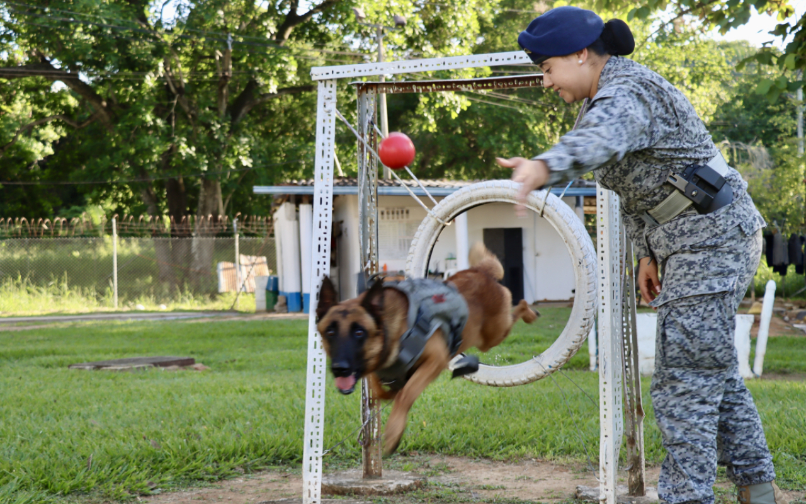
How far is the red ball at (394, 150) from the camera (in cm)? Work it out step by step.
Endpoints: (378, 150), (415, 150)
Real size: about 21.0 cm
Size in the image = 415 - 378 = 37 px
Focal length: about 700 px
Depth = focal length * real size / size in the image = 700 * 21.0 / 37 = 397.3 cm
